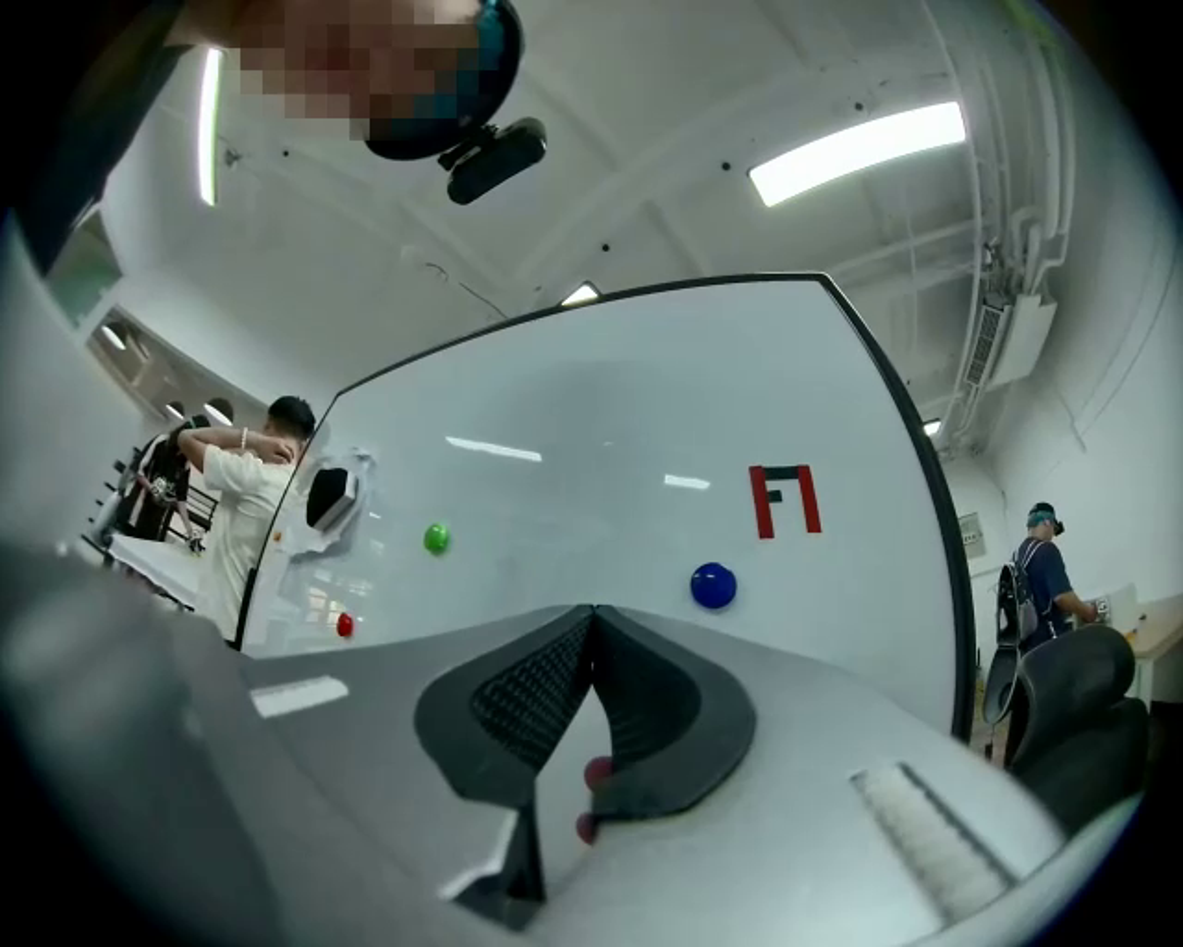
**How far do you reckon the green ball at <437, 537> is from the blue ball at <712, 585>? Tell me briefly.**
The Euclidean distance from the green ball at <437, 537> to the blue ball at <712, 585> measures 25.1cm.

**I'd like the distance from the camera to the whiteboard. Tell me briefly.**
The range from the camera to the whiteboard is 20.9cm.

